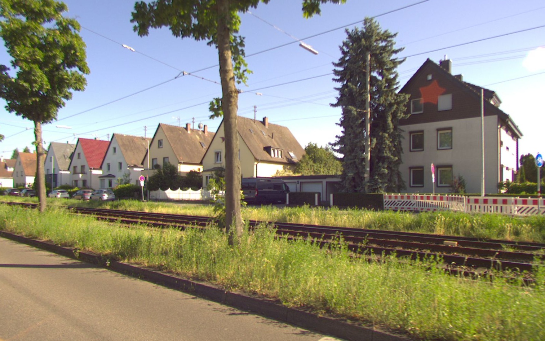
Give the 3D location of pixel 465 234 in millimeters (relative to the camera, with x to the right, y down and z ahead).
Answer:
(5851, 1888, 11213)

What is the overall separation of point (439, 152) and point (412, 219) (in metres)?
17.8

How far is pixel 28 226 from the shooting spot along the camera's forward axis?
35.0 feet

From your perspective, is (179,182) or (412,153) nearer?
(412,153)

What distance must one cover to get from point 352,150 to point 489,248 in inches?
738

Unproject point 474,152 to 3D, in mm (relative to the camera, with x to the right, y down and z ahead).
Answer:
(14453, -1222, 26787)

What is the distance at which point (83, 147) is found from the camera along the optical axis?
67.3 m

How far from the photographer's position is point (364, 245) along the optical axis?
9786 millimetres

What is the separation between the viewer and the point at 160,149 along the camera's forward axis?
2006 inches

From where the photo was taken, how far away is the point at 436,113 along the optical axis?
1121 inches

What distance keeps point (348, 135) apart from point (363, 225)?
50.9 ft

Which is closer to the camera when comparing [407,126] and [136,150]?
[407,126]

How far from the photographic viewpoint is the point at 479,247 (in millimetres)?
9796

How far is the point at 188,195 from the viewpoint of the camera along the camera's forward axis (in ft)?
122

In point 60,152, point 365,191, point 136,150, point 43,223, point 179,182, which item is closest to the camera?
point 43,223

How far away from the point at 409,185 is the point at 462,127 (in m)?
5.58

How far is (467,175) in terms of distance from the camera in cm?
2691

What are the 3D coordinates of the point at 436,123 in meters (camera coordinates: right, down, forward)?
(12.52, -3.44, 28.44)

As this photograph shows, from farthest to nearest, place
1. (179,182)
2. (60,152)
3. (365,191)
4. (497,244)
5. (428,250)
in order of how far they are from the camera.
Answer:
(60,152) > (179,182) > (365,191) > (497,244) > (428,250)

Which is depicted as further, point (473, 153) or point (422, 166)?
point (422, 166)

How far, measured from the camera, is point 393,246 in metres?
9.77

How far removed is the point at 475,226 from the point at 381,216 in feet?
9.86

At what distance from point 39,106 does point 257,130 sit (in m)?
33.2
